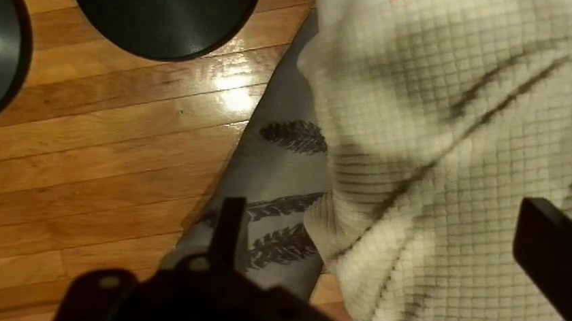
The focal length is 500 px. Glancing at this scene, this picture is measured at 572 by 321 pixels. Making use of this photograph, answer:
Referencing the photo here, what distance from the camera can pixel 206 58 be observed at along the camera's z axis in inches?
40.34

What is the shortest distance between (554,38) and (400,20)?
8.6 cm

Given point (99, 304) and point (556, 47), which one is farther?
point (556, 47)

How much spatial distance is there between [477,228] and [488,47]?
10.3 cm

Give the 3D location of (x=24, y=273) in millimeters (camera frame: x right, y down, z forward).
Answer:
(-571, 246, 1088)

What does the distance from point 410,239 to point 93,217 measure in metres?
0.908

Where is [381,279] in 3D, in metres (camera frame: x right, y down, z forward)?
(0.063, 0.078, 0.327)

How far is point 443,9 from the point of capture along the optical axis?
288 millimetres

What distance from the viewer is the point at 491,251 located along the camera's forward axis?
286 millimetres

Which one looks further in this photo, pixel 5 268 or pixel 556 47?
pixel 5 268

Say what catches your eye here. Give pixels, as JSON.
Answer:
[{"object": "feather-print cushion", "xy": [282, 154]}]

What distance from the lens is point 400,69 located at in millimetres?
298

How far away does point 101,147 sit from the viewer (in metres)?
1.049

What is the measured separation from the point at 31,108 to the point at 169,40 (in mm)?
331

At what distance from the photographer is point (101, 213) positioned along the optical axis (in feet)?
3.495

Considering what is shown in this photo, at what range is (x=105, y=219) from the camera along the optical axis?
106.6cm

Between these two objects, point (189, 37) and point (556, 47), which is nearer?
point (556, 47)

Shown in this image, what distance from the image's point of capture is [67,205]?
1066 millimetres
